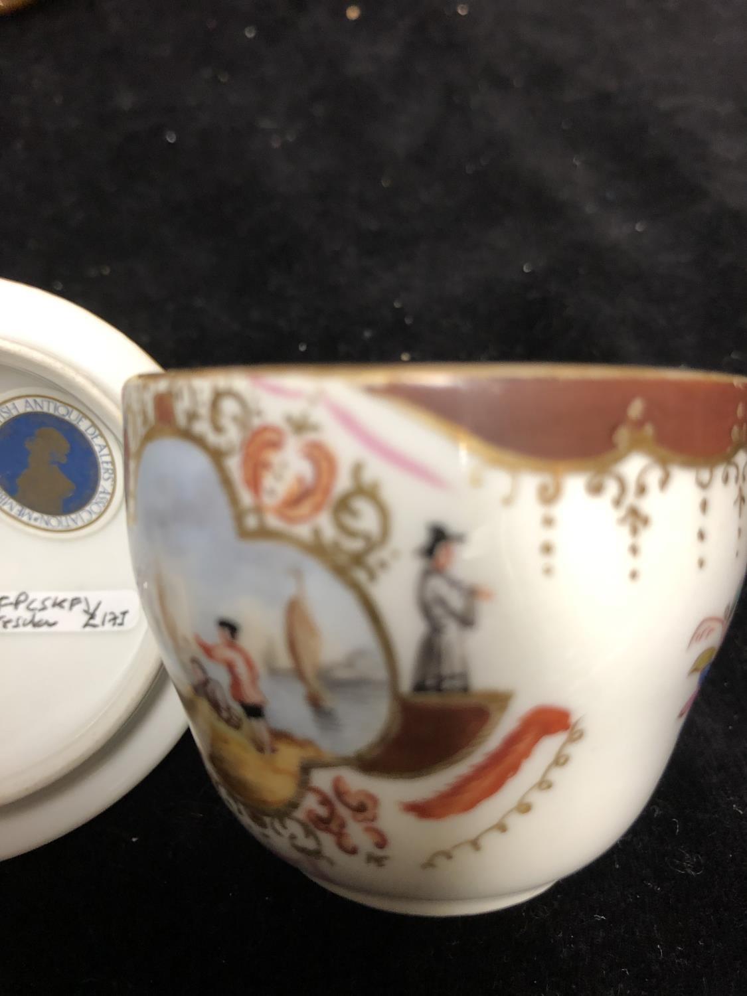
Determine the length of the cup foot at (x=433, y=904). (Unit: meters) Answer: 0.029
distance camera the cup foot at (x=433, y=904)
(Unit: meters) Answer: 0.118
